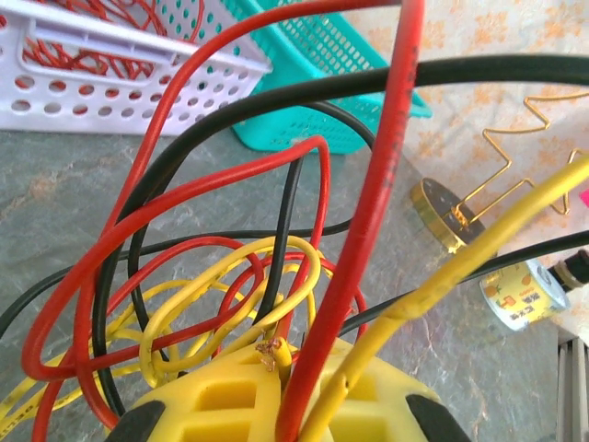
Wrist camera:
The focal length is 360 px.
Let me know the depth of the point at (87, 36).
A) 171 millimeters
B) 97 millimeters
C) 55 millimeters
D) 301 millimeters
A)
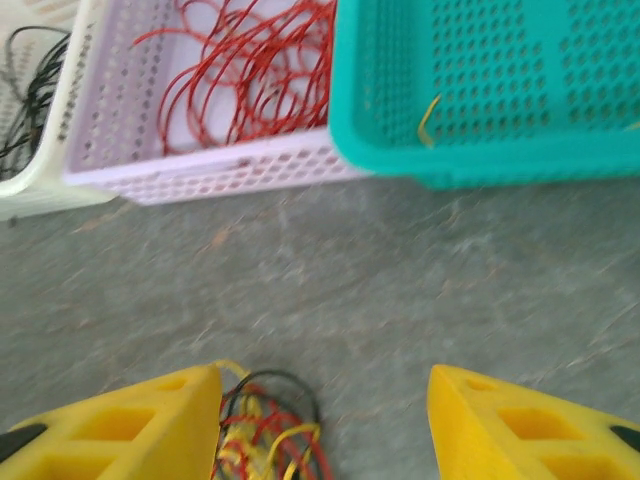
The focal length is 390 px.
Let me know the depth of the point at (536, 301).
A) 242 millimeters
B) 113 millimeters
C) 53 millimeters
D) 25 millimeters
A)
